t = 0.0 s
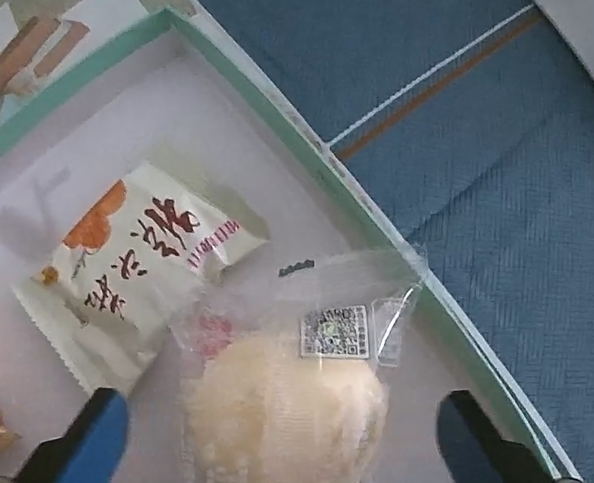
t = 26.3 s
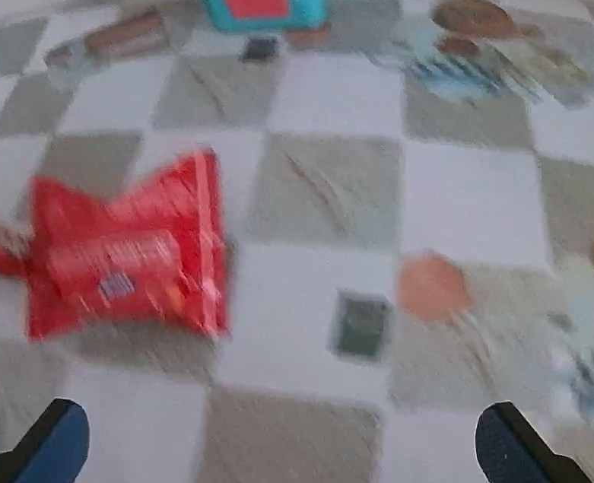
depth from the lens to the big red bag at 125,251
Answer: 160 millimetres
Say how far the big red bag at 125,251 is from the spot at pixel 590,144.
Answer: 222 millimetres
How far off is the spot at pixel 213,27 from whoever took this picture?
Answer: 272 millimetres
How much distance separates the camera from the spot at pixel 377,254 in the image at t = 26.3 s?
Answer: 186 millimetres
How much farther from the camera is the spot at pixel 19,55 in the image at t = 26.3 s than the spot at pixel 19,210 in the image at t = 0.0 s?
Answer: 109 millimetres
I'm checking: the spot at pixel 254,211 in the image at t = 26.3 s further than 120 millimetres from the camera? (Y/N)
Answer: Y
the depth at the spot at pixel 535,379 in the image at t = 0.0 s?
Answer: 149 millimetres
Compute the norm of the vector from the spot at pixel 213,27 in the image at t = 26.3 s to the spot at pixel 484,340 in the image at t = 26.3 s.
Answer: 238 millimetres
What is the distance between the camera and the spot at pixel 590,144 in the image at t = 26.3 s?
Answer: 202 millimetres
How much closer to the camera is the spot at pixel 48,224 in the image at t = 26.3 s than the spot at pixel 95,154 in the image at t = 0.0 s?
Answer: 25 millimetres
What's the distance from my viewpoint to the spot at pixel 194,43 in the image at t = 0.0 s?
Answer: 179 millimetres
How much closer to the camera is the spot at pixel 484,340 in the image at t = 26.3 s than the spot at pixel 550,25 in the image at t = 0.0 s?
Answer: 29 millimetres
